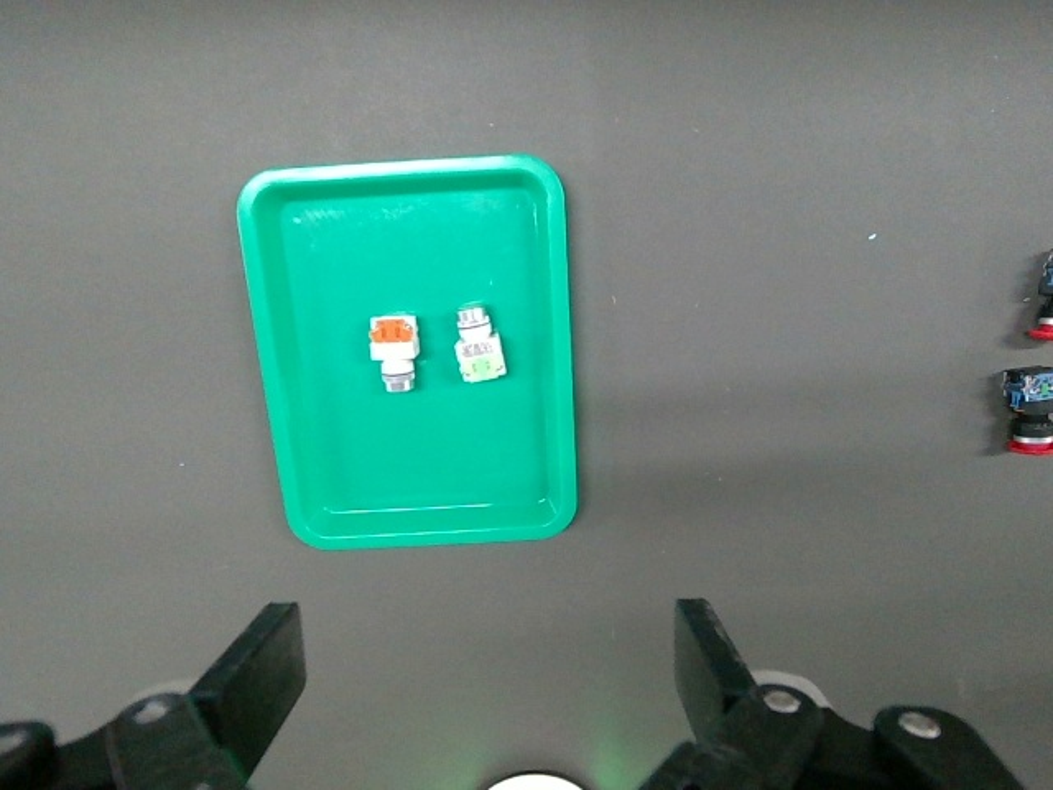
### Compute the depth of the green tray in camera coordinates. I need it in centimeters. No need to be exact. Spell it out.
Fifty-nine centimetres

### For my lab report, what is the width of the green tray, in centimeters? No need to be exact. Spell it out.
Twenty-six centimetres

